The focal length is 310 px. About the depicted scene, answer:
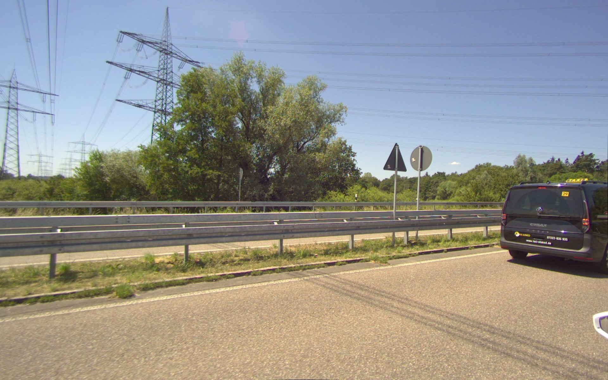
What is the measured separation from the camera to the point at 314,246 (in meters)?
7.83

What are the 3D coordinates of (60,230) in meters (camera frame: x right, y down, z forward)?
(-4.12, 0.61, 5.24)

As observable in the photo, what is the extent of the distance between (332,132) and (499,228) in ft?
94.7

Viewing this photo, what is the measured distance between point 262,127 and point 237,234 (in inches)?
995

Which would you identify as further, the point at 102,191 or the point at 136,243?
the point at 102,191

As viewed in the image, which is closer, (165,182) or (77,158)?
(165,182)

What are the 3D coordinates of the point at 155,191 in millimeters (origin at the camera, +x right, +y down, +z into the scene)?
(-15139, -63, 31254)

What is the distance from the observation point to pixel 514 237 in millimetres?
4614

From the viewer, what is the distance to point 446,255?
751 cm

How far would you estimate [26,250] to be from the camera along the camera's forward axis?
4489 millimetres

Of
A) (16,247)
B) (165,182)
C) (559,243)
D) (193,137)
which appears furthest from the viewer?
(165,182)

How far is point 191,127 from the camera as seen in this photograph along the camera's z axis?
1037 inches

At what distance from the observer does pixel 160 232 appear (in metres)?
5.47

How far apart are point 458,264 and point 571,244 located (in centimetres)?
190

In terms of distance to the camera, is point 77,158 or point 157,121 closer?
point 157,121

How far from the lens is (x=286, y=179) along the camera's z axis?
30.1 metres

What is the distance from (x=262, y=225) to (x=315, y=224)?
1.29 metres

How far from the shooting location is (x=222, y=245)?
8286 mm

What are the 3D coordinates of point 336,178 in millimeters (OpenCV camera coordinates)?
(5614, -2496, 57815)

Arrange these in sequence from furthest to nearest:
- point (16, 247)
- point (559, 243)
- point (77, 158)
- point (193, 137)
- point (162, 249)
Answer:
1. point (77, 158)
2. point (193, 137)
3. point (162, 249)
4. point (559, 243)
5. point (16, 247)

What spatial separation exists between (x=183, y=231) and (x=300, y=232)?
2.41 m

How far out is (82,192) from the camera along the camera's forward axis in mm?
30719

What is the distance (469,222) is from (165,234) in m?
5.76
